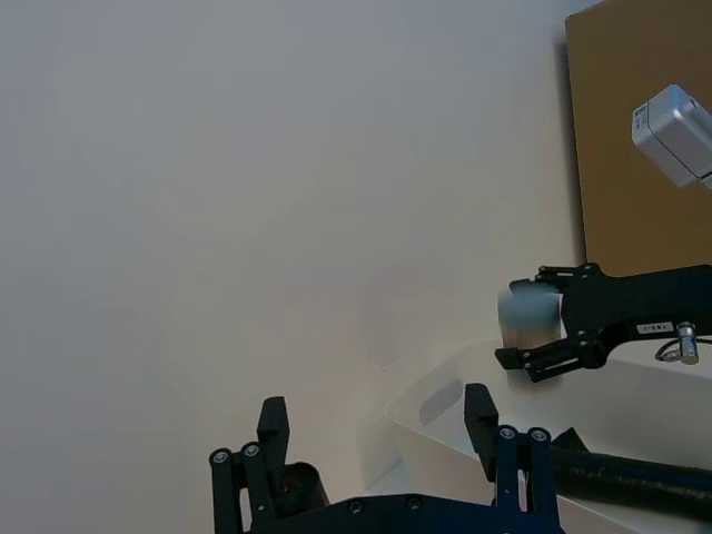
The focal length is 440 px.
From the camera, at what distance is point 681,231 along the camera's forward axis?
667mm

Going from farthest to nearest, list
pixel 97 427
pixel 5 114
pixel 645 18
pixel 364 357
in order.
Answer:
1. pixel 645 18
2. pixel 364 357
3. pixel 97 427
4. pixel 5 114

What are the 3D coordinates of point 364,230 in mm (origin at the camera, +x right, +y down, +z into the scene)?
(7, -34, 495)

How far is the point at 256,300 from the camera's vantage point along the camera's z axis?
0.417m

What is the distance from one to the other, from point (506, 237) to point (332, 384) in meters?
0.364

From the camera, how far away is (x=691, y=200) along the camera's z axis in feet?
2.115

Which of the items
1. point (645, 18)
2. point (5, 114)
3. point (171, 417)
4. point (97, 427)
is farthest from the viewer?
point (645, 18)

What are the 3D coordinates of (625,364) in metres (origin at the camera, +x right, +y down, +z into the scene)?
(0.275, 0.106, 0.446)

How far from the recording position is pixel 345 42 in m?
0.469

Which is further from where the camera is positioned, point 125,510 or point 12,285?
point 125,510

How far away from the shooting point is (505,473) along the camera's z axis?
0.470 ft

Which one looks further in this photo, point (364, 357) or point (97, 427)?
point (364, 357)

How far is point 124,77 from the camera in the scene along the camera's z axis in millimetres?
341

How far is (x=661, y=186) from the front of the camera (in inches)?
26.34

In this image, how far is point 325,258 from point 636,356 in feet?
1.629

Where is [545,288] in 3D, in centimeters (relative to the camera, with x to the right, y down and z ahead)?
(15.6, 2.3, 36.4)

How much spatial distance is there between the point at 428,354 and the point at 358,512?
0.458m

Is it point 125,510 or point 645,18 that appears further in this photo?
point 645,18

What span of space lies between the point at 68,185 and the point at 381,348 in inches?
13.76

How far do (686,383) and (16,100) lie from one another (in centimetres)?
60.8

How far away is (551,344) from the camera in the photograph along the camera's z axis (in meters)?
0.331

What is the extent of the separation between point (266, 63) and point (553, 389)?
1.546ft

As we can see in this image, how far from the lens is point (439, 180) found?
22.47 inches
